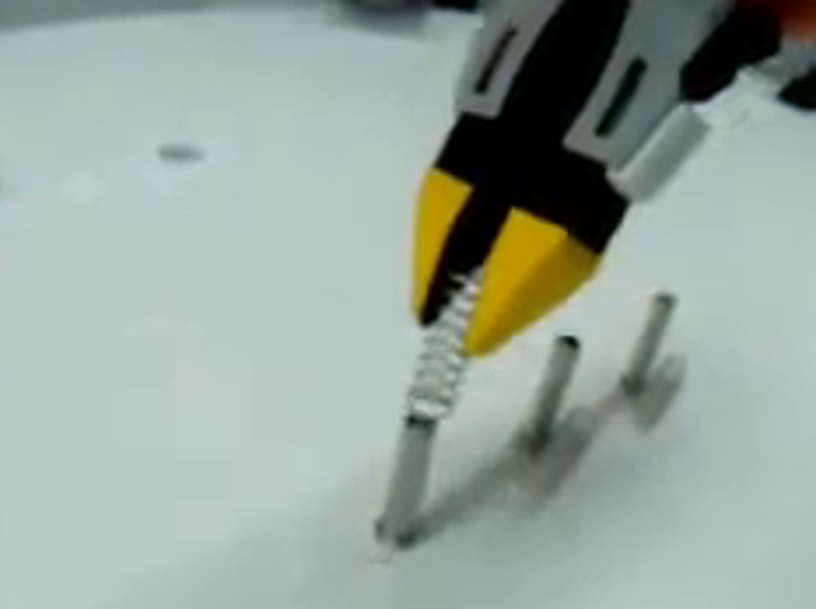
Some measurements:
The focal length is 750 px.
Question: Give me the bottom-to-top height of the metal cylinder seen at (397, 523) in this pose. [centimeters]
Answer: 5.6

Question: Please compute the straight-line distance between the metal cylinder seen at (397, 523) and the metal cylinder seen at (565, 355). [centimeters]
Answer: 9.9

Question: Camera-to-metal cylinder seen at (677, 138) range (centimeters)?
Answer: 18.9

